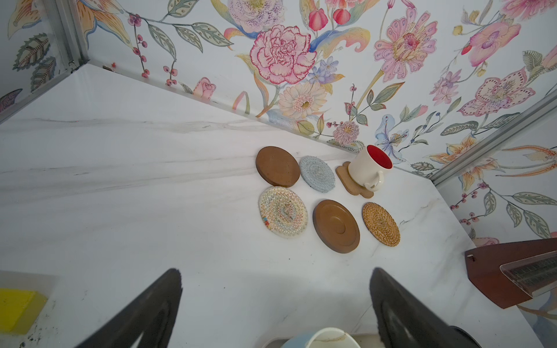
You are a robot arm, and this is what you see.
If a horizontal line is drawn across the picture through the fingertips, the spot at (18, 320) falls below it.
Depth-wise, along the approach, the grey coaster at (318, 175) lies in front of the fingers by 0.365 meters.
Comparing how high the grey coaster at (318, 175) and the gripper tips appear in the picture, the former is higher.
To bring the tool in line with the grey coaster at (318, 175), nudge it right.
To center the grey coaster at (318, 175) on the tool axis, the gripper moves 0.105 meters right and 0.145 meters down.
